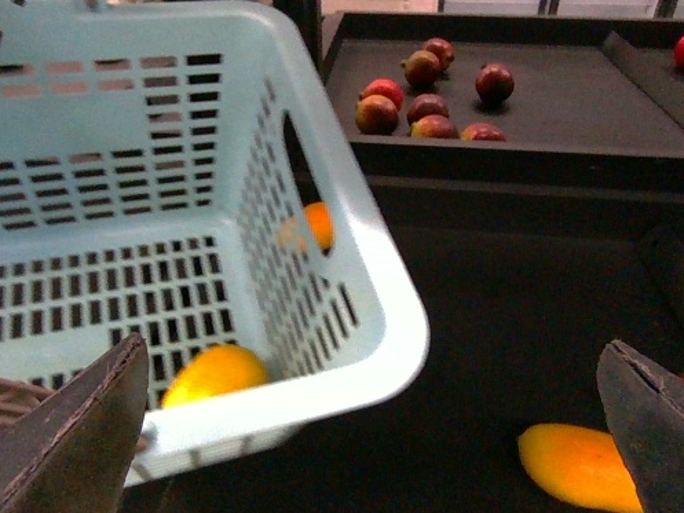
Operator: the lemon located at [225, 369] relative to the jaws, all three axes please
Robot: left by 3.0 in, down by 7.4 in, forward by 7.6 in
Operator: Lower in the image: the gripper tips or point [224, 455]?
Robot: point [224, 455]
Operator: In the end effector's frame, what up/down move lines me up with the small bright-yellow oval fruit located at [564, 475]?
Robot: down by 13.1 in
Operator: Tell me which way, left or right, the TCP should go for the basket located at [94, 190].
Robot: left
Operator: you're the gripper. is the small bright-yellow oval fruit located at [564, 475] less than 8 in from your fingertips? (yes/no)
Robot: no
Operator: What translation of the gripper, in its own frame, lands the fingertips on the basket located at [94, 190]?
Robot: left by 7.6 in, down by 4.5 in, forward by 12.3 in
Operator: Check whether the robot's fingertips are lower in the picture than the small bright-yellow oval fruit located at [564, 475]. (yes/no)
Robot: no
